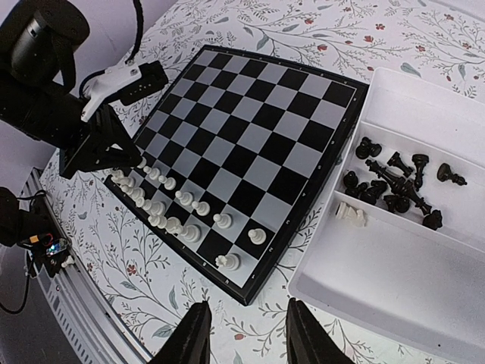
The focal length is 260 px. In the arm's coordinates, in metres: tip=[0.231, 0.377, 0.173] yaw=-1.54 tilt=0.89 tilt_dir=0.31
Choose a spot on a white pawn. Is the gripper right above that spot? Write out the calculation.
White pawn: at (223, 220)
Where the gripper would land: (300, 293)
Gap right in the picture ≈ -0.068 m
Gap up in the picture ≈ 0.076 m
Picture right, in the arm's axes = (cos(yaw), sin(yaw)) = (cos(-1.54), sin(-1.54)) = (0.031, -1.000)
Picture up, in the arm's axes = (-sin(yaw), cos(yaw)) = (1.000, 0.031)
Move = gap right × picture right + gap up × picture up = -0.068 × (0.031, -1.000) + 0.076 × (1.000, 0.031) = (0.074, 0.070) m
Target = tip + move = (0.231, 0.377) + (0.074, 0.070) = (0.305, 0.447) m
Distance to move = √(0.074² + 0.070²) = 0.102 m
Lined up (within 0.02 m)? 0.102 ≥ 0.02, so no
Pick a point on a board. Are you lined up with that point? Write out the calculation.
Board: at (250, 128)
Where the gripper would land: (300, 293)
Gap right in the picture ≈ -0.039 m
Gap up in the picture ≈ 0.185 m
Picture right, in the arm's axes = (cos(yaw), sin(yaw)) = (cos(-1.54), sin(-1.54)) = (0.031, -1.000)
Picture up, in the arm's axes = (-sin(yaw), cos(yaw)) = (1.000, 0.031)
Move = gap right × picture right + gap up × picture up = -0.039 × (0.031, -1.000) + 0.185 × (1.000, 0.031) = (0.184, 0.045) m
Target = tip + move = (0.231, 0.377) + (0.184, 0.045) = (0.415, 0.422) m
Distance to move = √(0.184² + 0.045²) = 0.189 m
Lined up (within 0.02 m)? 0.189 ≥ 0.02, so no
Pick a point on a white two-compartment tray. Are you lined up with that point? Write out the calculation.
White two-compartment tray: at (406, 280)
Where the gripper would land: (300, 293)
Gap right in the picture ≈ 0.106 m
Gap up in the picture ≈ -0.001 m
Picture right, in the arm's axes = (cos(yaw), sin(yaw)) = (cos(-1.54), sin(-1.54)) = (0.031, -1.000)
Picture up, in the arm's axes = (-sin(yaw), cos(yaw)) = (1.000, 0.031)
Move = gap right × picture right + gap up × picture up = 0.106 × (0.031, -1.000) + (-0.001) × (1.000, 0.031) = (0.002, -0.106) m
Target = tip + move = (0.231, 0.377) + (0.002, -0.106) = (0.233, 0.271) m
Distance to move = √(0.002² + (-0.106)²) = 0.106 m
Lined up (within 0.02 m)? 0.106 ≥ 0.02, so no
